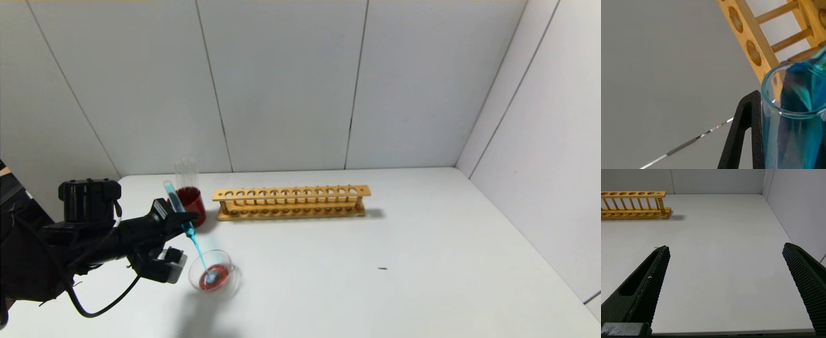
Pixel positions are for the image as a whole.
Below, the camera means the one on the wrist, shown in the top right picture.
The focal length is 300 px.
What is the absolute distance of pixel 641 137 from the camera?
1.387 ft

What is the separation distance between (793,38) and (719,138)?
0.206 meters

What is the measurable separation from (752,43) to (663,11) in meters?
0.237

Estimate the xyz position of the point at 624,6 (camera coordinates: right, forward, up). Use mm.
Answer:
(-118, 444, 105)

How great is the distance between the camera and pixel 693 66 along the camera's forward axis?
1.447 feet

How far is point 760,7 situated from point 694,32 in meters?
0.103

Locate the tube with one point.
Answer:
(791, 153)

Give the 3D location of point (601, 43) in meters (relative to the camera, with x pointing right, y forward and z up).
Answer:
(-0.146, 0.435, 0.053)

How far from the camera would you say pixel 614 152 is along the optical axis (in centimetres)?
41.7

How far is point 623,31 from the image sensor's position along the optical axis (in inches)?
17.30

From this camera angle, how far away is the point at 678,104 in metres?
0.432

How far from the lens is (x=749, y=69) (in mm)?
448

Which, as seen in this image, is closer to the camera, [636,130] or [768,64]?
[768,64]

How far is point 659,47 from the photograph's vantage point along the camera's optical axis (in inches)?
17.35

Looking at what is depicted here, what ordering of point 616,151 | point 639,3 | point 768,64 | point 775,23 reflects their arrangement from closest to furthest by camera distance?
point 768,64
point 775,23
point 616,151
point 639,3

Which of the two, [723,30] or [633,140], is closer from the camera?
[633,140]

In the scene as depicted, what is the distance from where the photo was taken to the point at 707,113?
17.10 inches

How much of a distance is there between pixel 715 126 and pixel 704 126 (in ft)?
0.052
